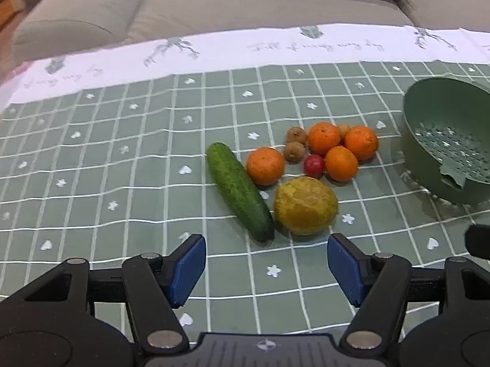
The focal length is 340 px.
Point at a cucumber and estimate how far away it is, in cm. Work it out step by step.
Position in the image: (239, 191)
Edge pixels: (225, 202), (254, 184)
Size in pixels = sqrt((254 - 225)**2 + (202 - 184)**2) = 34 px
Real size ~ 3.8 cm
Depth = focal length * real size / size in pixels = 340 * 3.8 / 34 = 38.0 cm
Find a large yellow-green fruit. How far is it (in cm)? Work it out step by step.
Position in the image: (305, 205)
Edge pixels: (273, 208), (338, 203)
Size in pixels = sqrt((338 - 273)**2 + (208 - 203)**2) = 65 px
Real size ~ 6.7 cm
Depth = focal length * real size / size in pixels = 340 * 6.7 / 65 = 35.0 cm
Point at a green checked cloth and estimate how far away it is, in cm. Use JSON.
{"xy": [105, 166], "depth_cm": 43.2}
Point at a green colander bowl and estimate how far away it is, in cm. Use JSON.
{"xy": [467, 141], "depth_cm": 45.5}
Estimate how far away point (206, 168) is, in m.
0.430
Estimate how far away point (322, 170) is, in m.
0.408
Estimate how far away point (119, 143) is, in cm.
46.0
